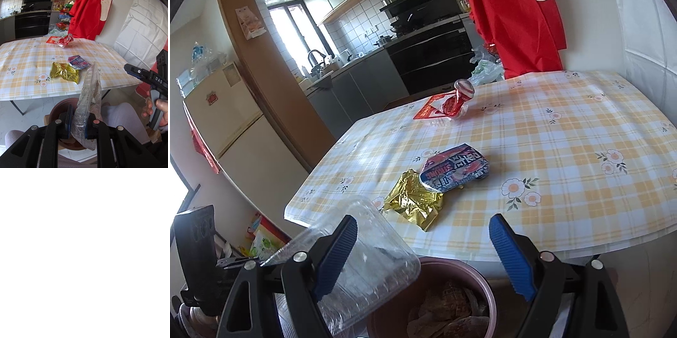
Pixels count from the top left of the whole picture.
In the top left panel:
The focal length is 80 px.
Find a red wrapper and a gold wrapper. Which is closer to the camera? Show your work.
Red wrapper: pixel (64, 40), depth ≈ 47.6 cm
Gold wrapper: pixel (64, 72), depth ≈ 31.3 cm
Depths: 31.3 < 47.6
Closer to the camera: gold wrapper
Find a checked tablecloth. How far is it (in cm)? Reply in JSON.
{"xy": [19, 61], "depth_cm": 32.4}
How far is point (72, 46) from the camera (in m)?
0.536
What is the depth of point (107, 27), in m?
0.642
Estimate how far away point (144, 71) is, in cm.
12.1
